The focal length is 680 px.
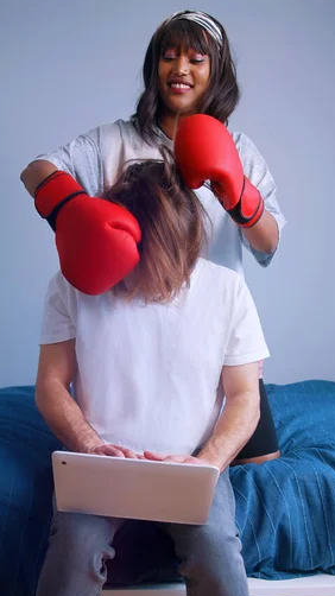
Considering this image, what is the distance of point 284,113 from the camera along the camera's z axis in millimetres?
2452

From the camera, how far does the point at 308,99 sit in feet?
8.07

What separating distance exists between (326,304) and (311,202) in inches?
14.9

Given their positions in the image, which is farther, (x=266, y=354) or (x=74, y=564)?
(x=266, y=354)

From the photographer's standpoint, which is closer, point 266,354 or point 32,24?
point 266,354

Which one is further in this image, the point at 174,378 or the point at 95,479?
the point at 174,378

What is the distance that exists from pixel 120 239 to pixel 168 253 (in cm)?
12

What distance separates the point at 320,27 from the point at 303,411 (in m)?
1.40

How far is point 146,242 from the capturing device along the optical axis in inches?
47.2

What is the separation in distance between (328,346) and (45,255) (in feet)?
3.59

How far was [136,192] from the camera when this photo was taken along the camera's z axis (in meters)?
1.23

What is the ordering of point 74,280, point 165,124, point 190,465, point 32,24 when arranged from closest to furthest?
point 190,465
point 74,280
point 165,124
point 32,24

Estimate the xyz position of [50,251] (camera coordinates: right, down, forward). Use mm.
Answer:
(-410, -164, 2388)

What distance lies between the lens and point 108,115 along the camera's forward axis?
2.39m

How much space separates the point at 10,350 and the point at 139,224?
1.34 metres

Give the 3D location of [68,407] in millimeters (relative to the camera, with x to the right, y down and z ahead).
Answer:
(-172, 191, 1175)

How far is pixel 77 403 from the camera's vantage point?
4.02ft

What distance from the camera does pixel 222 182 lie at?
4.13 ft

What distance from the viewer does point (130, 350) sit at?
117 centimetres

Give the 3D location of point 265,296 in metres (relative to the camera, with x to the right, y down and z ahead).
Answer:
(0.36, -0.01, 2.49)

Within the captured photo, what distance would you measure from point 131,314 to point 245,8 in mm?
1648

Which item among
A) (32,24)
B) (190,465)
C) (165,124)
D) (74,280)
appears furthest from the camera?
(32,24)

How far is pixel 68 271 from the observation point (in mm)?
1157
